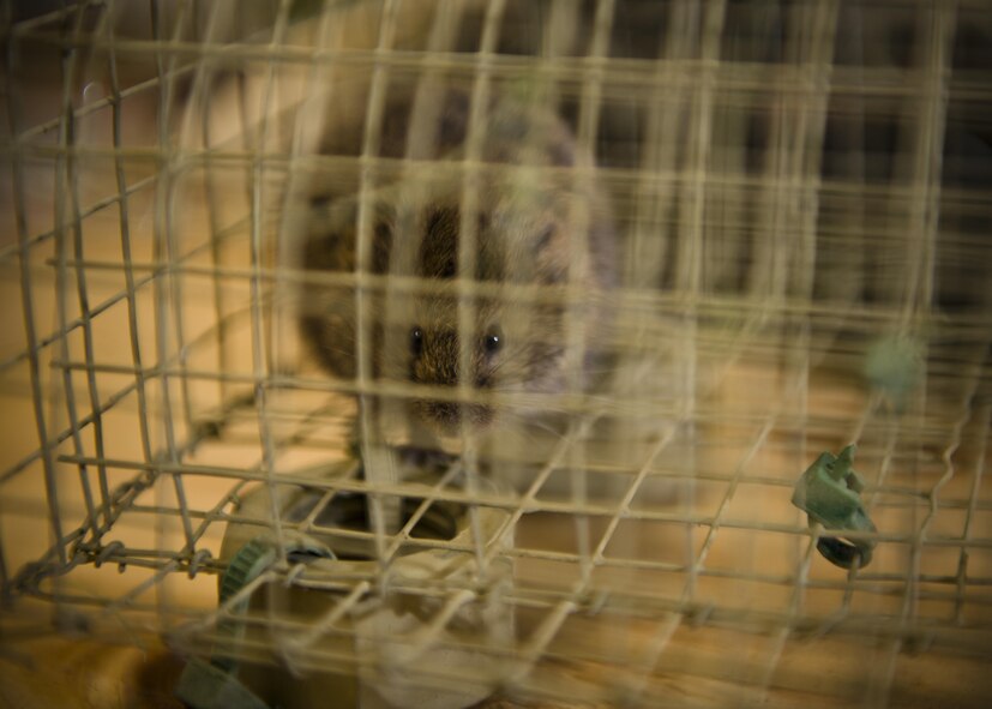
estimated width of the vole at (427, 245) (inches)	2.0
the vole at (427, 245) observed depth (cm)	23.9
